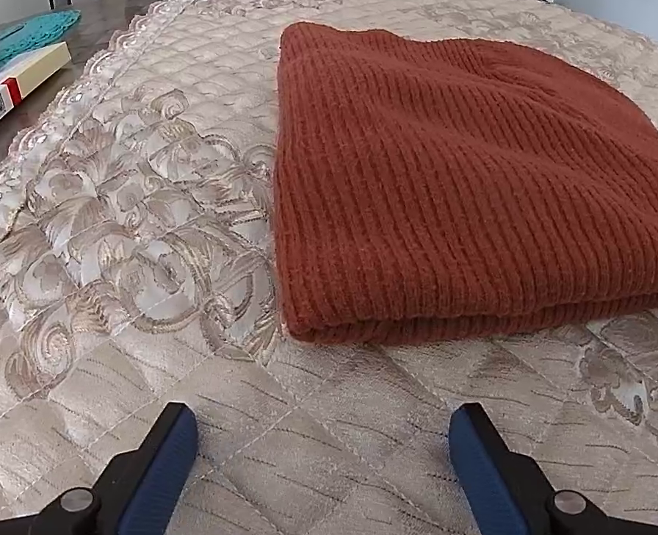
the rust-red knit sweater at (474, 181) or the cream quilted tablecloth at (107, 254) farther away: The cream quilted tablecloth
